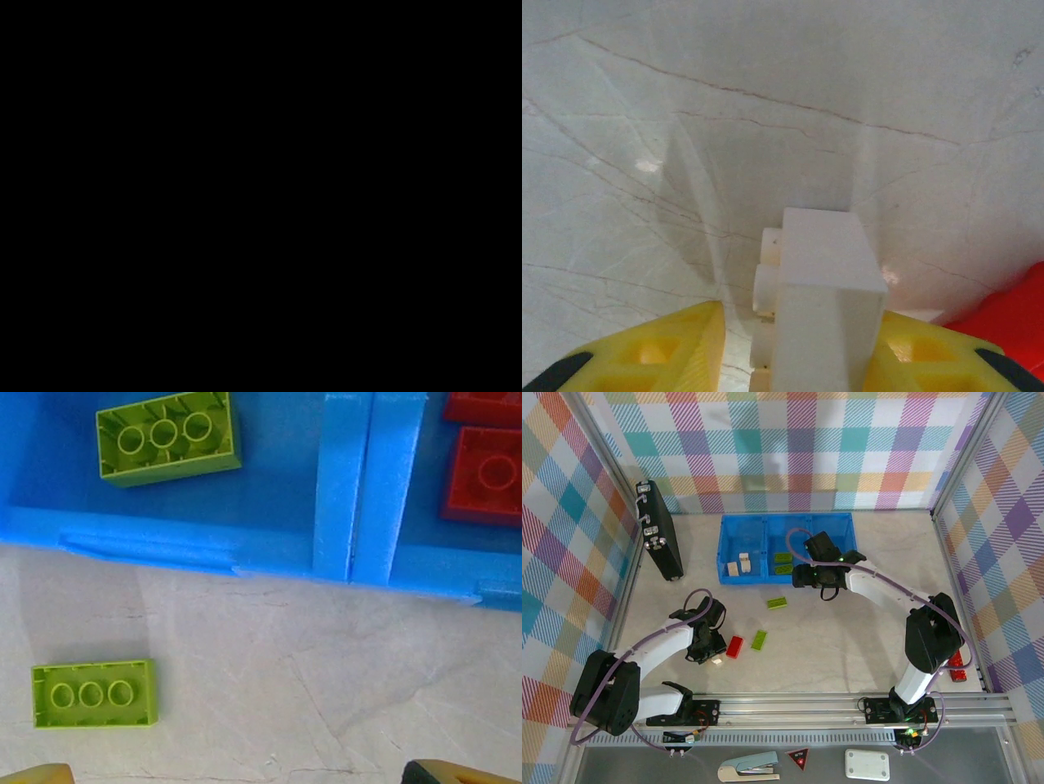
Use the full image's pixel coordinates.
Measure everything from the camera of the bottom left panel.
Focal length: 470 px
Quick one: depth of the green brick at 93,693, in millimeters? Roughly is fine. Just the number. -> 223
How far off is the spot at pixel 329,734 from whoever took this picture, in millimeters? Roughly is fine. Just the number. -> 210
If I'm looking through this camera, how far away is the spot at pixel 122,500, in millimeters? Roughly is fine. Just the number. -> 233
